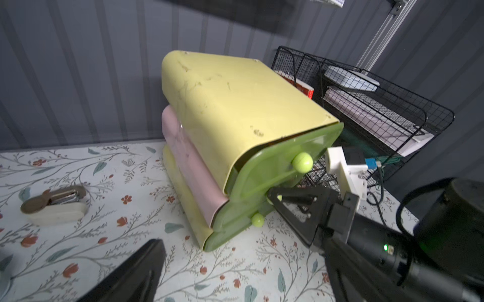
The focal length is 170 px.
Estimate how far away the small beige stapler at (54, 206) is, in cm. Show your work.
Actual size ~ 4.6 cm
Endpoints: (51, 192), (58, 223)
Size in pixels = sqrt((58 - 51)**2 + (223 - 192)**2) = 32 px
Depth = focal length * actual size / size in pixels = 170 * 4.6 / 32 = 24.4 cm
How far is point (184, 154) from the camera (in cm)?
23.6
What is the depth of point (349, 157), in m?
0.235
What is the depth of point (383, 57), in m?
0.587
